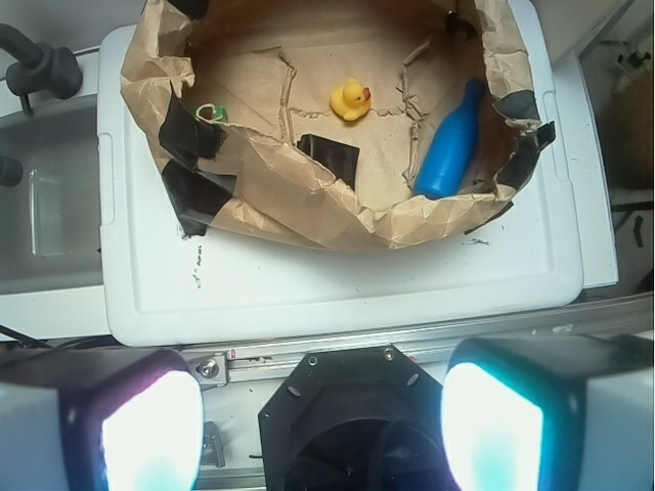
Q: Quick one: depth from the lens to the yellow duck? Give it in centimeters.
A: 27.0cm
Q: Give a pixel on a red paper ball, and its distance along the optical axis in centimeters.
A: not in the image
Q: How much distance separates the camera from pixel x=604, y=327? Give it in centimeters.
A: 27.5cm
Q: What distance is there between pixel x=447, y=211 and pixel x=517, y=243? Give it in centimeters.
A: 14.5cm
